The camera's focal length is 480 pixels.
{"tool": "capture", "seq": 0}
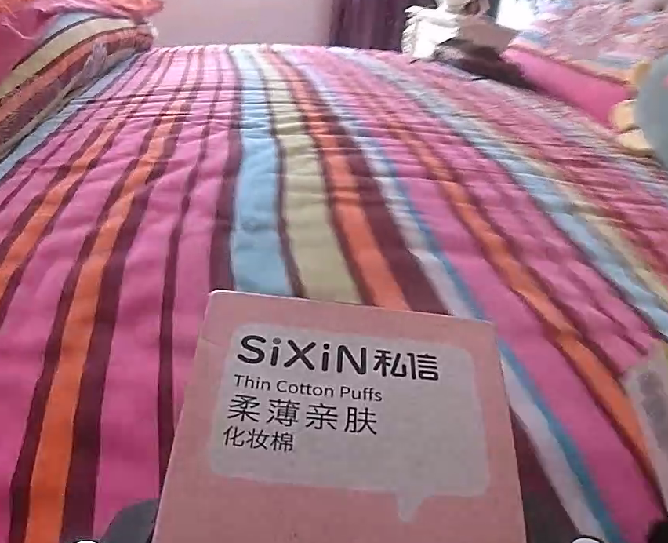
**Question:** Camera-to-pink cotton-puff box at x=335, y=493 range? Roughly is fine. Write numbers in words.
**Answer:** sixty-six millimetres

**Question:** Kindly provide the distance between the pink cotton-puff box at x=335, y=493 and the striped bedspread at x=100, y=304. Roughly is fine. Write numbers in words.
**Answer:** two hundred eighteen millimetres

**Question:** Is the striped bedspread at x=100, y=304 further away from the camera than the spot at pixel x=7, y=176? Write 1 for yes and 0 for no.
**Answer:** 0

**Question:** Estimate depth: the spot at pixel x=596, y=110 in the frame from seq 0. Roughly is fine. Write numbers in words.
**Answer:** nine hundred three millimetres

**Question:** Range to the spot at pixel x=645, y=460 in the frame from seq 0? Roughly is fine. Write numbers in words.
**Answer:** one hundred eighty-six millimetres

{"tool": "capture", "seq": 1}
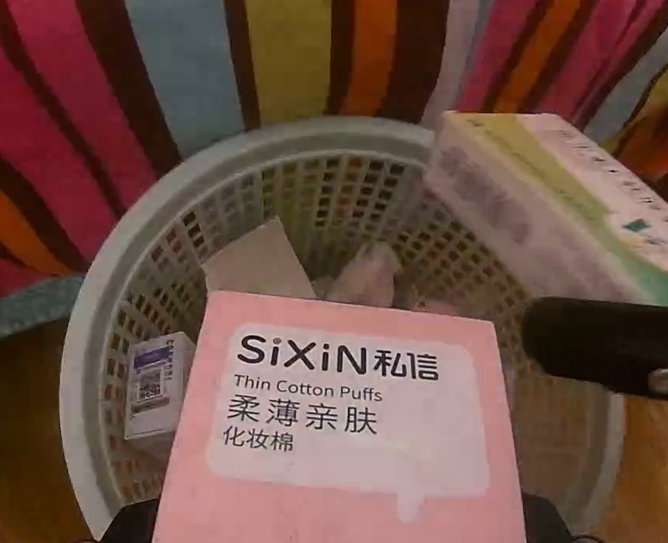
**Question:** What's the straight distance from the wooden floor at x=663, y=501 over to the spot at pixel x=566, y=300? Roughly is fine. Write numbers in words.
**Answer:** four hundred seventy-nine millimetres

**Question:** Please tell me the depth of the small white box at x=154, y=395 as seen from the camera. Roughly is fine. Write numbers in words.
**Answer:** one hundred eighty-five millimetres

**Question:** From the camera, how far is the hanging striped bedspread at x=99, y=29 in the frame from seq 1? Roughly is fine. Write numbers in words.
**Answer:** one hundred twenty-eight millimetres

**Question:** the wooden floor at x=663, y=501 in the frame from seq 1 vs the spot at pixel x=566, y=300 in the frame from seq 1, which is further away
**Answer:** the wooden floor at x=663, y=501 in the frame from seq 1

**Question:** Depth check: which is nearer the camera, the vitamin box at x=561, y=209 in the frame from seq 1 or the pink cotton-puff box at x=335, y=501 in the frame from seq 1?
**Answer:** the pink cotton-puff box

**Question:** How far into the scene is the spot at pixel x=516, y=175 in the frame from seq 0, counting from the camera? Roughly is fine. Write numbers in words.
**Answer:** four hundred seventy-seven millimetres

